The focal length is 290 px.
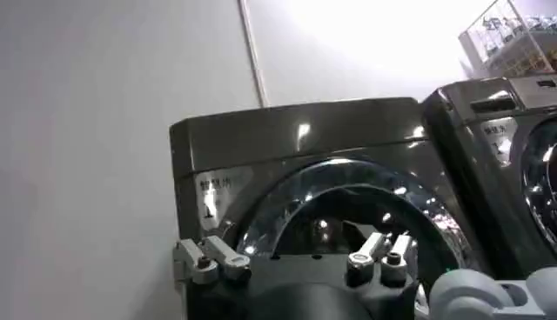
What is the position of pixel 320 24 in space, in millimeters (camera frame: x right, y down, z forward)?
(304, -939, 1980)

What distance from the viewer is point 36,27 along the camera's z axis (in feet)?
4.960

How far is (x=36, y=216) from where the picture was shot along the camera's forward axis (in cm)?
119.2

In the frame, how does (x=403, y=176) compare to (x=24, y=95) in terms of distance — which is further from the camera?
(x=24, y=95)

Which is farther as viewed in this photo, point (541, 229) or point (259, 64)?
point (259, 64)

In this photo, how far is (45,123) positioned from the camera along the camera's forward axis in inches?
52.71

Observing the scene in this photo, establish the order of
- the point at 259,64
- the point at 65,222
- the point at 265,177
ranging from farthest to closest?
1. the point at 259,64
2. the point at 65,222
3. the point at 265,177

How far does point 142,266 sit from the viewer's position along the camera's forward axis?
3.975 feet

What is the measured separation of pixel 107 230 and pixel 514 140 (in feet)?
4.927

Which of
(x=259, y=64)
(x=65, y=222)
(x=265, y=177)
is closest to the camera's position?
(x=265, y=177)

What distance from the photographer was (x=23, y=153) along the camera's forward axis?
1.270 m

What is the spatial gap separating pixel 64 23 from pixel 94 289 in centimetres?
139.8

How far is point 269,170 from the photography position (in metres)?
0.609

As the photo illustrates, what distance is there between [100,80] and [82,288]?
996 millimetres

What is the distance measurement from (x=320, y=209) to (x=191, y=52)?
1392 millimetres

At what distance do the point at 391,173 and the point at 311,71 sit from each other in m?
1.297

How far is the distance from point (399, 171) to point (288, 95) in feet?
3.731

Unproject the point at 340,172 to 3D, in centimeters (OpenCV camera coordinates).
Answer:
(14.1, 2.7, 63.5)

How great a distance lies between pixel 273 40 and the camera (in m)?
1.834

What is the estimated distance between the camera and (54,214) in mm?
1208

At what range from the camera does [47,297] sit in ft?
3.608

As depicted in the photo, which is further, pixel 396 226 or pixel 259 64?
pixel 259 64

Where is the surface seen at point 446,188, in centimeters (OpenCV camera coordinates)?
(41.4, 6.8, 69.8)
